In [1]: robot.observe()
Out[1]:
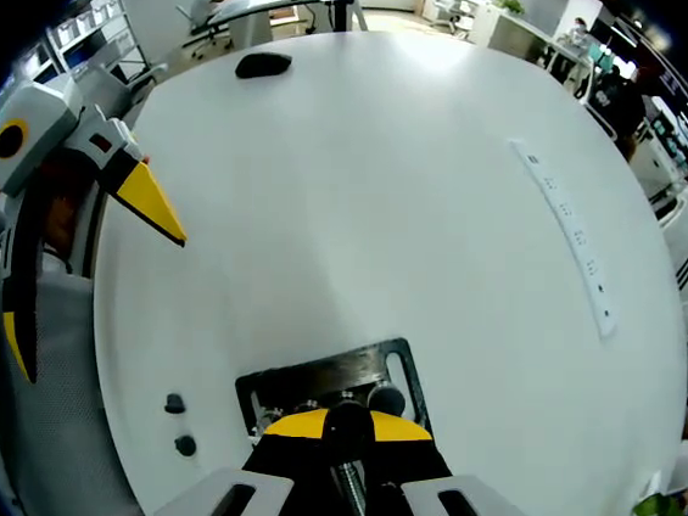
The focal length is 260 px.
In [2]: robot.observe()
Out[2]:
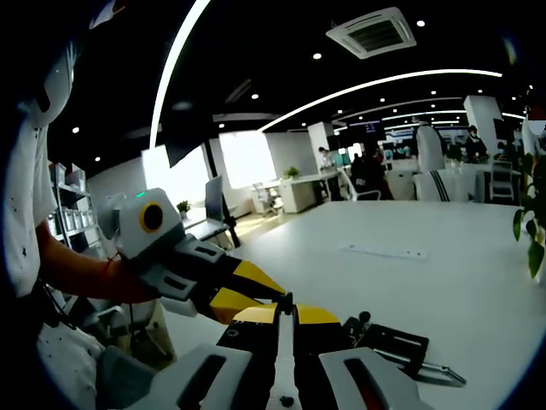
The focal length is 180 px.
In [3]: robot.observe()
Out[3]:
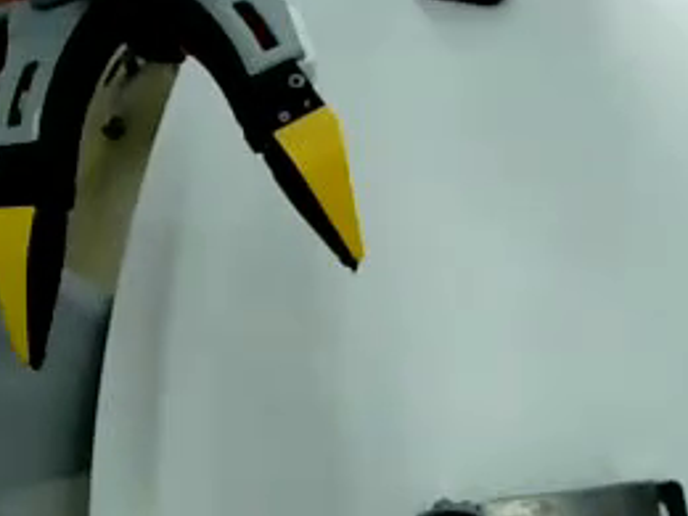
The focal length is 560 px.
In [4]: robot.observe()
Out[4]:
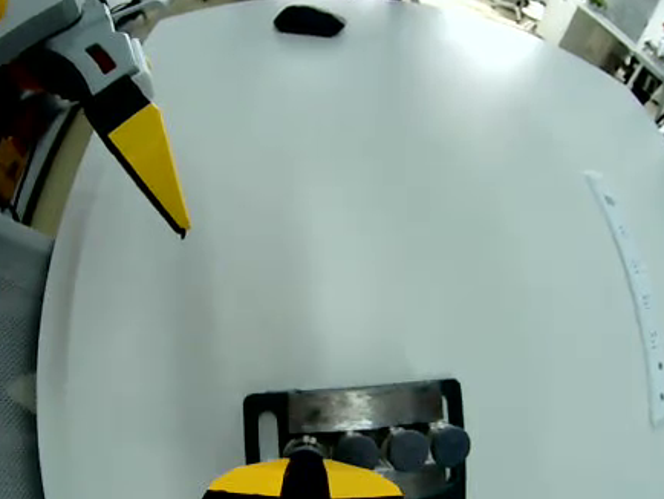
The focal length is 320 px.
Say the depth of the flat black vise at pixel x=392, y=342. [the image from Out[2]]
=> 188 mm.
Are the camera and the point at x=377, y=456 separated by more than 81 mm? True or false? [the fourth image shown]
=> True.
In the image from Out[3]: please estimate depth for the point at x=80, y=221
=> 1425 mm.
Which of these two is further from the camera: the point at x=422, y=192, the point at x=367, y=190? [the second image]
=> The point at x=367, y=190.
